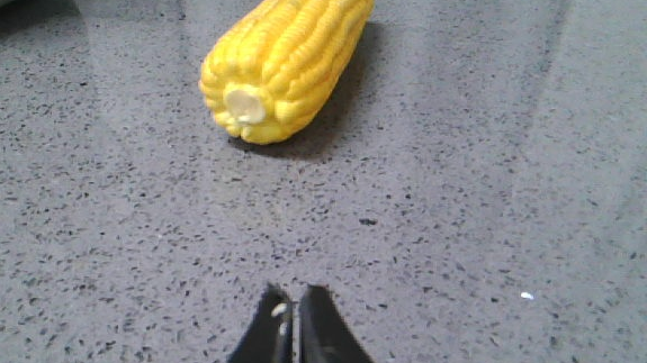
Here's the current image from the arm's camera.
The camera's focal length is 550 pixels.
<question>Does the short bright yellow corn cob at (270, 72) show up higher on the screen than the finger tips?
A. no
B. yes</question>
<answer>B. yes</answer>
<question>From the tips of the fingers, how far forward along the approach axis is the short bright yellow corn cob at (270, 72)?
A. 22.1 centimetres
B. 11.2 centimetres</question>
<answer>B. 11.2 centimetres</answer>
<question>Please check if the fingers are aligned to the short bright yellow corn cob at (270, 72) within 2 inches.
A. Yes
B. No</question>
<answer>A. Yes</answer>
